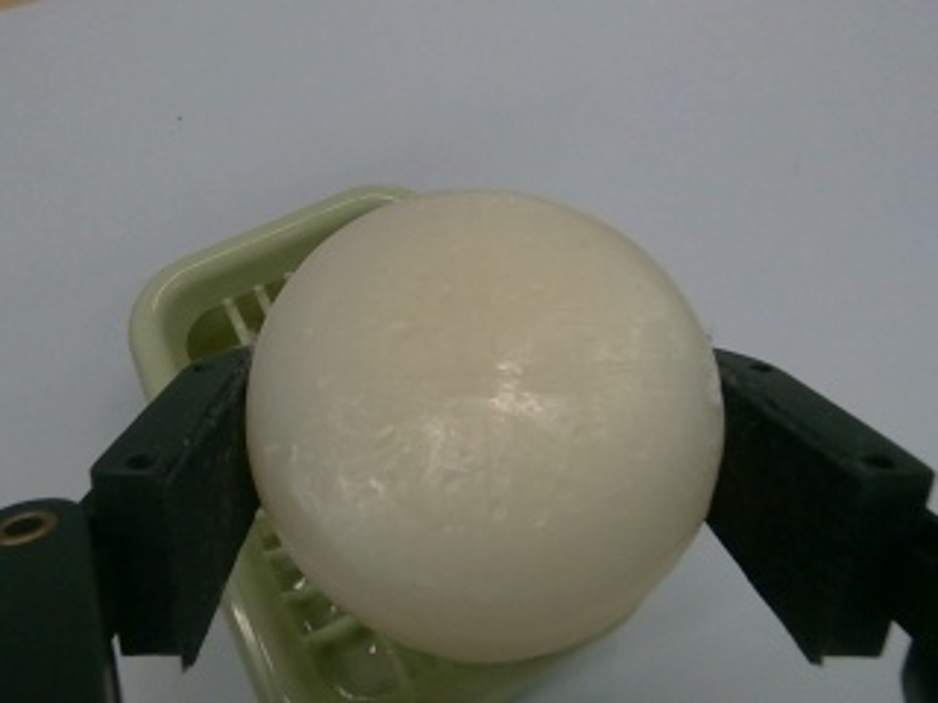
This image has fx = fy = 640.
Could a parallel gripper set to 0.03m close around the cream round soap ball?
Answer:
nope
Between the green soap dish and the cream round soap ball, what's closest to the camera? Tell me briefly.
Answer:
the cream round soap ball
